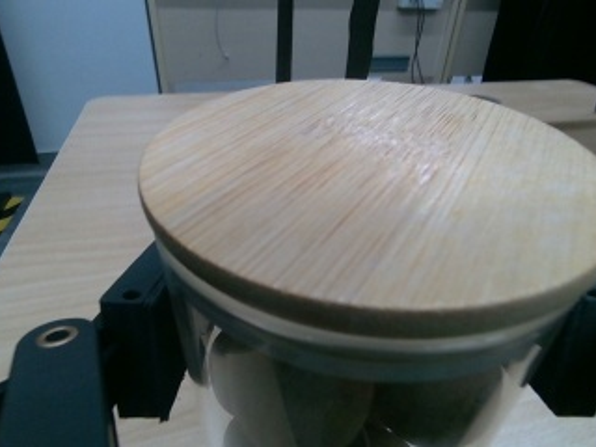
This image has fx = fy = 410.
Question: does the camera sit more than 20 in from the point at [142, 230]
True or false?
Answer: false

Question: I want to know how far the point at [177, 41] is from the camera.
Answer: 1.442 m

